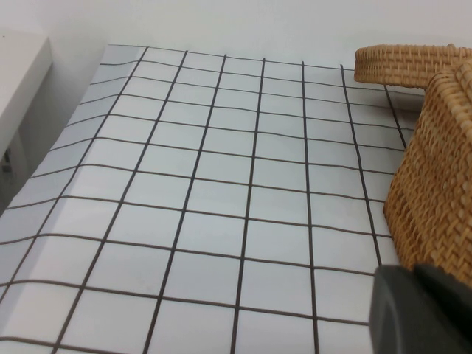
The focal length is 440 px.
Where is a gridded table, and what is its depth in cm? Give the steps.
Location: (222, 192)
Edge pixels: (18, 195), (385, 222)
Apparent size = √((385 − 18)² + (222 − 195)²) = 368 px
Actual size ≈ 34.3 cm
Depth = focal length × actual size ÷ apparent size = 440 × 34.3 ÷ 368 = 41.0 cm
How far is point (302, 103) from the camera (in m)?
0.57
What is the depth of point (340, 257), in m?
0.38
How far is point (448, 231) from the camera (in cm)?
30.6
